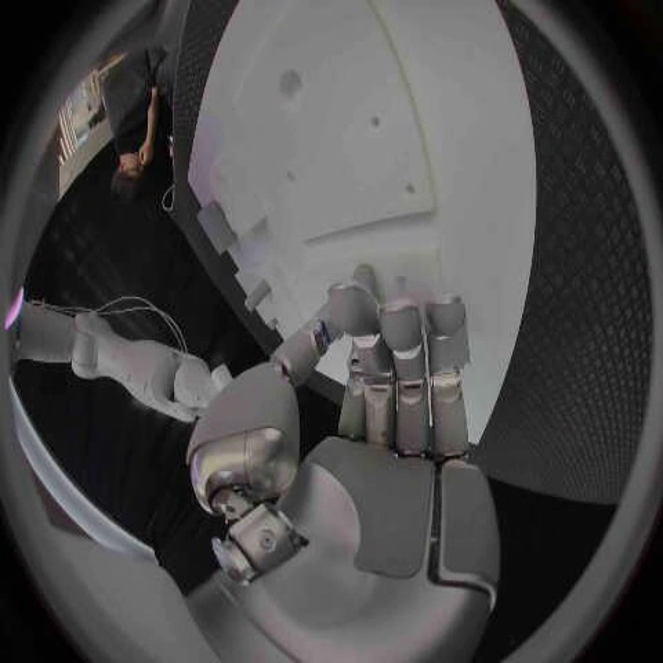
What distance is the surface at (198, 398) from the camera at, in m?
It's about 0.289 metres away.
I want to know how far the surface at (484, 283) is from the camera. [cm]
Maybe 8.6 centimetres.
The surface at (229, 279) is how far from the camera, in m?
That's 0.402 metres.
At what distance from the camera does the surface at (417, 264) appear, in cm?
Somewhere near 10.1 centimetres.
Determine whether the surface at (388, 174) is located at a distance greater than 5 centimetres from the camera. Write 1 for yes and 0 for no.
1
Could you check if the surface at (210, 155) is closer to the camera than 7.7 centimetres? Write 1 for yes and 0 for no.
0
